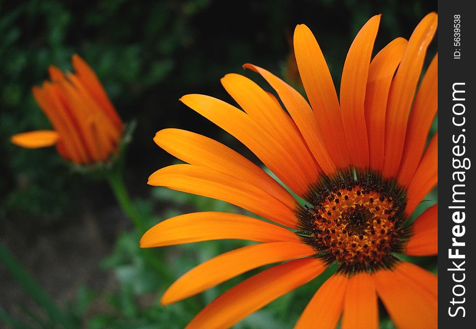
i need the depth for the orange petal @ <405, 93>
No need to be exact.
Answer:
~14 cm.
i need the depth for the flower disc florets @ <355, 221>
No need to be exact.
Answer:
~17 cm.
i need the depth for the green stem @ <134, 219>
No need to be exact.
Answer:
~21 cm.
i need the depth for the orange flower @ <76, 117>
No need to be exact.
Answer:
~20 cm.
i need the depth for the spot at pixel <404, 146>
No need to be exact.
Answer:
~15 cm.
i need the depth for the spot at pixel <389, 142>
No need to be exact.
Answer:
~15 cm.
